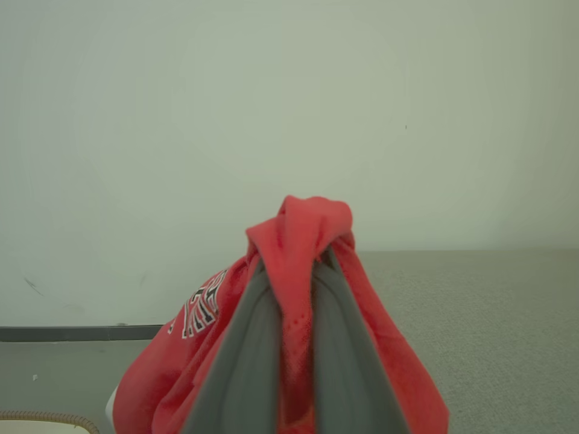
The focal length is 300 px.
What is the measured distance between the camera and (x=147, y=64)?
52.2 cm

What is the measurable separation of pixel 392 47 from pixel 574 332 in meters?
0.518

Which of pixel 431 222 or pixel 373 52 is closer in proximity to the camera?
pixel 373 52

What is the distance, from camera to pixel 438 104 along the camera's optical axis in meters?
0.590

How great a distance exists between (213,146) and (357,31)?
0.322 meters

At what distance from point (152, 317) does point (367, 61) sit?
748mm

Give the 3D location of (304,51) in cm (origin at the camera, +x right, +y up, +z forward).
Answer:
(2.5, 28.4, 53.7)

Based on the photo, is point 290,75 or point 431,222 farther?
point 431,222

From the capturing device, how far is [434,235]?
71.0 cm

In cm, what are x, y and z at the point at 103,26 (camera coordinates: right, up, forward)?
(-30.1, 30.8, 48.9)

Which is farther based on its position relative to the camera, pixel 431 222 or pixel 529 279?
pixel 431 222

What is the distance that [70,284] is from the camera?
675mm

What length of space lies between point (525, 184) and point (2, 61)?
1043 millimetres

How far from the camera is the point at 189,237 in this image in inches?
26.14

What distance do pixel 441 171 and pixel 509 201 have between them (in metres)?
0.193

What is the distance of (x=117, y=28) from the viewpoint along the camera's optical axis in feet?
1.617

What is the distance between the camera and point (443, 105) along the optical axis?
1.940ft

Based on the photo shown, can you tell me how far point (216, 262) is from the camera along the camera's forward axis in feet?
2.282

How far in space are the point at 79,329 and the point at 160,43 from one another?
2.281ft

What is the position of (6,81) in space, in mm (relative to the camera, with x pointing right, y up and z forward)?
(-490, 236, 504)

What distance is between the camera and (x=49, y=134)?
549mm
